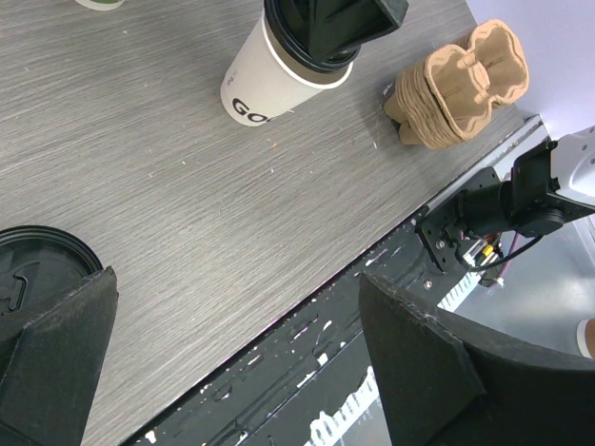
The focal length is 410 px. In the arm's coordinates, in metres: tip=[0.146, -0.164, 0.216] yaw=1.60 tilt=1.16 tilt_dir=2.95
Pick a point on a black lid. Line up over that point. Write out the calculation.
Black lid: at (29, 261)
Where the gripper would land: (119, 306)
Error right in the picture ≈ -0.068 m
Error up in the picture ≈ 0.026 m
Picture right, in the arm's axes = (cos(yaw), sin(yaw)) = (cos(1.60), sin(1.60)) = (-0.029, 1.000)
Picture up, in the arm's axes = (-sin(yaw), cos(yaw)) = (-1.000, -0.029)
Move = error right × picture right + error up × picture up = -0.068 × (-0.029, 1.000) + 0.026 × (-1.000, -0.029) = (-0.024, -0.069) m
New position = tip + move = (0.146, -0.164) + (-0.024, -0.069) = (0.122, -0.233) m
Length of the move = √((-0.024)² + (-0.069)²) = 0.073 m
Lined up already (within 0.02 m)? 0.073 ≥ 0.02, so no
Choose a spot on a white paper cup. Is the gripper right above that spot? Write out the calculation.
White paper cup: at (267, 85)
Where the gripper would land: (119, 306)
Error right in the picture ≈ 0.089 m
Error up in the picture ≈ 0.178 m
Picture right, in the arm's axes = (cos(yaw), sin(yaw)) = (cos(1.60), sin(1.60)) = (-0.029, 1.000)
Picture up, in the arm's axes = (-sin(yaw), cos(yaw)) = (-1.000, -0.029)
Move = error right × picture right + error up × picture up = 0.089 × (-0.029, 1.000) + 0.178 × (-1.000, -0.029) = (-0.181, 0.084) m
New position = tip + move = (0.146, -0.164) + (-0.181, 0.084) = (-0.035, -0.080) m
Length of the move = √((-0.181)² + 0.084²) = 0.200 m
Lined up (within 0.02 m)? 0.200 ≥ 0.02, so no
